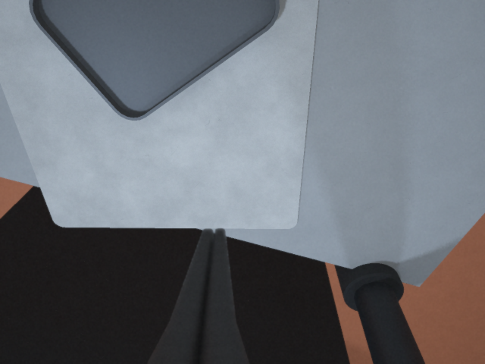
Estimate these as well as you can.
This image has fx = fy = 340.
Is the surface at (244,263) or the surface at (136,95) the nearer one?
The surface at (136,95)

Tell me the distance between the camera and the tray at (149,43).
13.8 inches

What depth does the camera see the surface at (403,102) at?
15.1 inches

